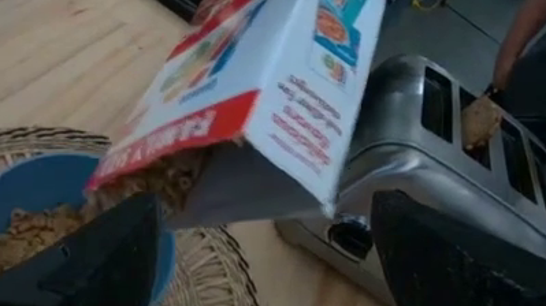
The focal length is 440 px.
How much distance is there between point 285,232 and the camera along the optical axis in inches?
20.20

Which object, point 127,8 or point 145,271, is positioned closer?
point 145,271

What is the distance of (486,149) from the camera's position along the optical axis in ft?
1.61

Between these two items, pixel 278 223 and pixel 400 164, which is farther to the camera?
pixel 278 223

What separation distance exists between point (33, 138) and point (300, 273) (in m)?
0.32

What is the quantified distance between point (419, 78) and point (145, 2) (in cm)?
41.2

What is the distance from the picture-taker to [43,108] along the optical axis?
1.464 ft

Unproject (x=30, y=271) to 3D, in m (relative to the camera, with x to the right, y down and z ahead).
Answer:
(-0.036, 0.017, 0.062)

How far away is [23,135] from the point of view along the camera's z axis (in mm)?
410

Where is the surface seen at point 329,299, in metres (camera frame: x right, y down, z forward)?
(0.061, 0.162, 0.502)

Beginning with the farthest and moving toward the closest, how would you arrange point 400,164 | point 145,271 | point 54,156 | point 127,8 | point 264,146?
point 127,8, point 400,164, point 54,156, point 264,146, point 145,271

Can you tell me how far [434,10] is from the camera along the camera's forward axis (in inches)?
164.22

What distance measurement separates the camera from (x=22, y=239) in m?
0.32

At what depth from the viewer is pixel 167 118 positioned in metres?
0.24

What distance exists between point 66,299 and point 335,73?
177 mm

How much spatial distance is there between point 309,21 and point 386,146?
24.3 cm

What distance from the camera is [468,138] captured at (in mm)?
498

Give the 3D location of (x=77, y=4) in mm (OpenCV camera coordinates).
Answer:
(-265, -201, 569)

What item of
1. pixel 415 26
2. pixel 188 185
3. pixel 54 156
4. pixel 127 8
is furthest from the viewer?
pixel 415 26

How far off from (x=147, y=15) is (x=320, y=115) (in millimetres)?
518

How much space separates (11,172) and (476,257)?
329 millimetres

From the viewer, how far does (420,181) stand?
0.42 meters

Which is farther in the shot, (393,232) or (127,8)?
(127,8)
